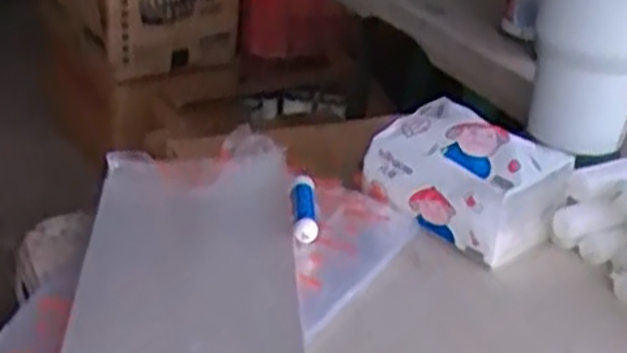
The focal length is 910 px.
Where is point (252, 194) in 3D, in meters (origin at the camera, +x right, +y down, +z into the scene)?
(-0.042, 0.012, 0.626)

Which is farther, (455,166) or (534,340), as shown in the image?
(455,166)

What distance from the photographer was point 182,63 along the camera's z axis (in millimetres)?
1977

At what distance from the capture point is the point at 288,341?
1.661 ft

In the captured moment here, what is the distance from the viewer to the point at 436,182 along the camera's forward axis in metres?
0.63

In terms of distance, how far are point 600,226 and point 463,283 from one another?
11.2cm

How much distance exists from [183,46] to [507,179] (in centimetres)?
143.5

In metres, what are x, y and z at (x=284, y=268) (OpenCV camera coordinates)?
(-0.018, 0.057, 0.567)

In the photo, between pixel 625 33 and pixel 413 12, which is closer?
pixel 625 33

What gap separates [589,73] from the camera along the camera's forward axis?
2.311 feet

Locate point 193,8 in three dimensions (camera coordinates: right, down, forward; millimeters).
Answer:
(-252, -353, 1936)

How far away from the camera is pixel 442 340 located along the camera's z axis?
547 mm

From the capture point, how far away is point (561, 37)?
0.70 metres

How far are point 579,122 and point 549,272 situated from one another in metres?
0.15

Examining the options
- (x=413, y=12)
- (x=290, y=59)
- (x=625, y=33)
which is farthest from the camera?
(x=290, y=59)

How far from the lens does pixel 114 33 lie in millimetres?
1818

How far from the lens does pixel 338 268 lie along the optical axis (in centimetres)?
58.4

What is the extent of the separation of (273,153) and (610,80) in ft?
0.87

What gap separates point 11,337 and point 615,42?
0.48m

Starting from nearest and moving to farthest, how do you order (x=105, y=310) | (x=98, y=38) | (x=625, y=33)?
(x=105, y=310)
(x=625, y=33)
(x=98, y=38)

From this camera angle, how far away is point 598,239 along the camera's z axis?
63.8 centimetres

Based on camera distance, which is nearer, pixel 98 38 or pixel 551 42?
pixel 551 42

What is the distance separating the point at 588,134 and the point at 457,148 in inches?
5.98
